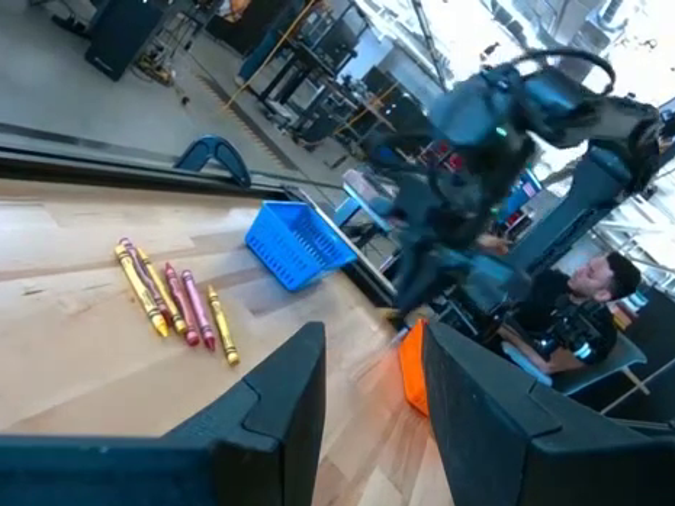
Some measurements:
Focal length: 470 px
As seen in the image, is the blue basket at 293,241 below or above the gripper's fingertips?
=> Above.
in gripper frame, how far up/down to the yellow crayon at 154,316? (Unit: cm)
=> Down by 10.1 centimeters.
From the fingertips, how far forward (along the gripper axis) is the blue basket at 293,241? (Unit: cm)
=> Approx. 42.7 centimeters.
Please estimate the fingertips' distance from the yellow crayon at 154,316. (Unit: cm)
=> Approx. 28.4 centimeters.
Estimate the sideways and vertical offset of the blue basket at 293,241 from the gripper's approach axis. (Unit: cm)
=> Left by 6.2 centimeters, then down by 10.5 centimeters.
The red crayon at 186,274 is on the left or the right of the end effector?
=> Left.
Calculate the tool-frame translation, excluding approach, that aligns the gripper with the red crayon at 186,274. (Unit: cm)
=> Left by 14.6 centimeters, then down by 9.6 centimeters.
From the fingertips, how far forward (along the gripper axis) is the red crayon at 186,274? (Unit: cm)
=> Approx. 29.6 centimeters.
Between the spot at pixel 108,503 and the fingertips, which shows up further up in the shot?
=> The fingertips.
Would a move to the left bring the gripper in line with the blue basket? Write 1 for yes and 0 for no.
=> 1
